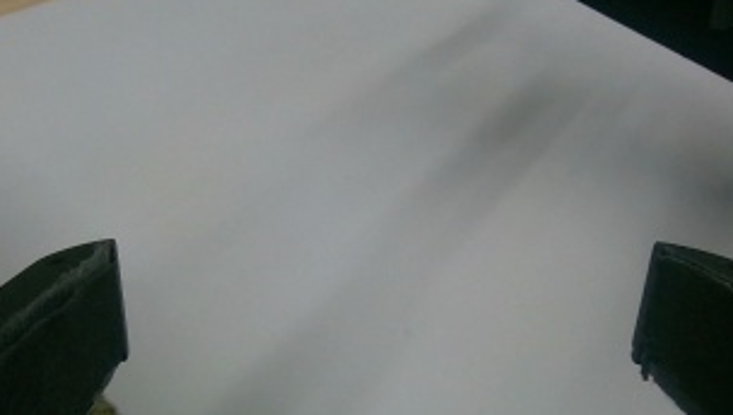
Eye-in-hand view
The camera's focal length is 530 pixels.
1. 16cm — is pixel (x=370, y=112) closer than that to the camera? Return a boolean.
false
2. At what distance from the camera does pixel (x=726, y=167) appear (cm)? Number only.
43.9
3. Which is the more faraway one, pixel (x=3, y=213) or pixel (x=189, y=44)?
pixel (x=189, y=44)
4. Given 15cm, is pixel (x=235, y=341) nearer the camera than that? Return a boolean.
false
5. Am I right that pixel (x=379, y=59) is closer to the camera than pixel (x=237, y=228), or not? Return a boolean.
false
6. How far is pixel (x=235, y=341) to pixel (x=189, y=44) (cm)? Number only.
22.7
